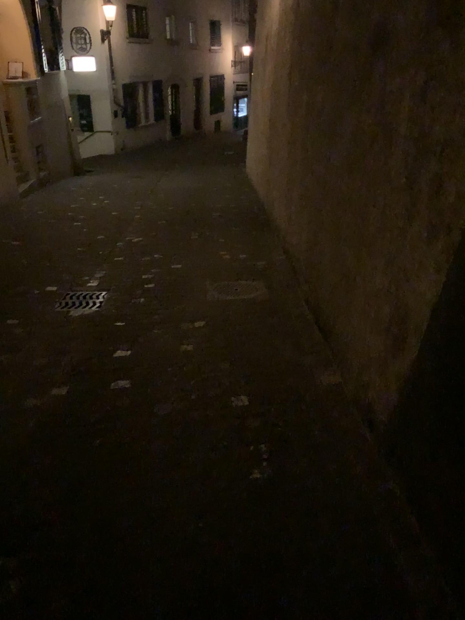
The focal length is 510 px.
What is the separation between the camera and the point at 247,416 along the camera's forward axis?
2.48m

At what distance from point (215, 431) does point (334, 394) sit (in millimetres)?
673

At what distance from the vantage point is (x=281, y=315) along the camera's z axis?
385 cm

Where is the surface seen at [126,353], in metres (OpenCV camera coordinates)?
(-0.67, 0.32, 3.24)

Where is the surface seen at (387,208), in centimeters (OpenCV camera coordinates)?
(64, -39, 209)

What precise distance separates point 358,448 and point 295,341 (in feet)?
4.01

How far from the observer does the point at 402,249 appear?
1.90 metres

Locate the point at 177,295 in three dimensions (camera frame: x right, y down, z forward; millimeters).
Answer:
(-463, -66, 4336)

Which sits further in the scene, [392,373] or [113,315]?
[113,315]

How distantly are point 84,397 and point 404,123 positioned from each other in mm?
2018

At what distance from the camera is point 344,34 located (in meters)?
2.91

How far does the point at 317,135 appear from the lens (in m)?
3.65

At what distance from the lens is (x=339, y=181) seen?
2.99 m

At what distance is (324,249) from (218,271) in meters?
1.82

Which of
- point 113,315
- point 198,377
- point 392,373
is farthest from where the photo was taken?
point 113,315

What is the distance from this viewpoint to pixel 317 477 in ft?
6.69

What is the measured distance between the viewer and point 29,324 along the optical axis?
379 centimetres

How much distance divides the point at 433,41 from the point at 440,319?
0.91 m

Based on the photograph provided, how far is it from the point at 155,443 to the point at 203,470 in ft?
1.00

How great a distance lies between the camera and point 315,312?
368 centimetres

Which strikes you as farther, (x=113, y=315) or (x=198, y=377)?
(x=113, y=315)

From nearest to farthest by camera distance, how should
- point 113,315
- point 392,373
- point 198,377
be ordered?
point 392,373, point 198,377, point 113,315
